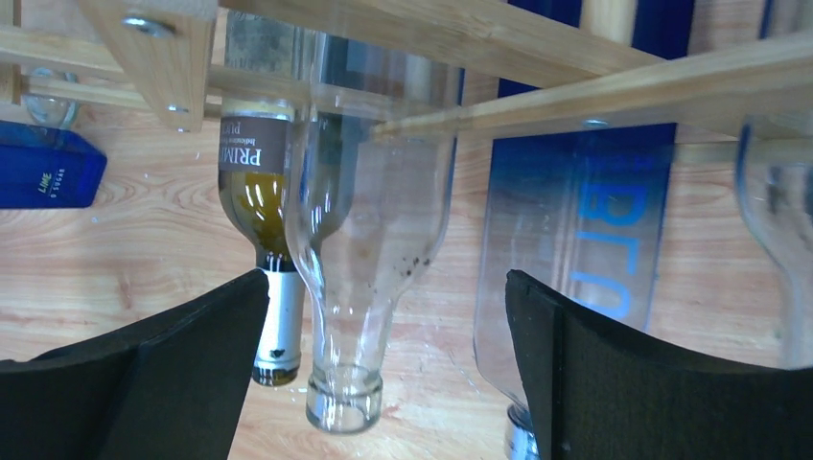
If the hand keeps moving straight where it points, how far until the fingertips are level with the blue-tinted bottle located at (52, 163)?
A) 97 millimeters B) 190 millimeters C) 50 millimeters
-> B
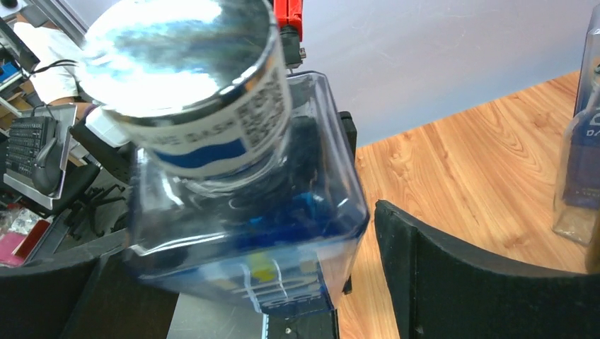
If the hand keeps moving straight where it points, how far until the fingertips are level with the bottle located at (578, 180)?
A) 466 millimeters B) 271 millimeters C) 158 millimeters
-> C
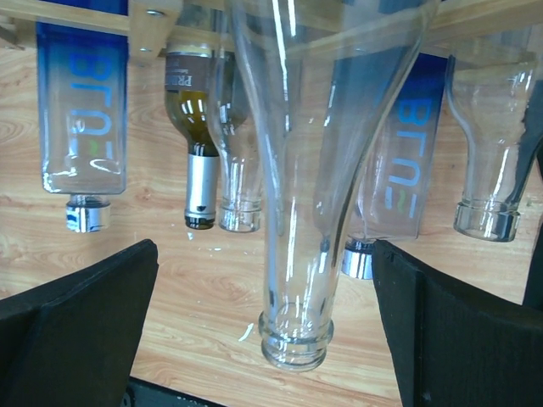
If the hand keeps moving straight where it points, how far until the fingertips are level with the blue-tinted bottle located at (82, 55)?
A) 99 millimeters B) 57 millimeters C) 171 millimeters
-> C
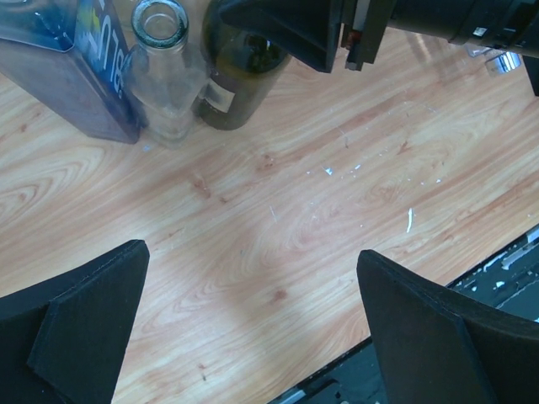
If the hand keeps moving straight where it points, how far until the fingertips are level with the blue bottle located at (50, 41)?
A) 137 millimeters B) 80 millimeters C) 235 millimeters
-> B
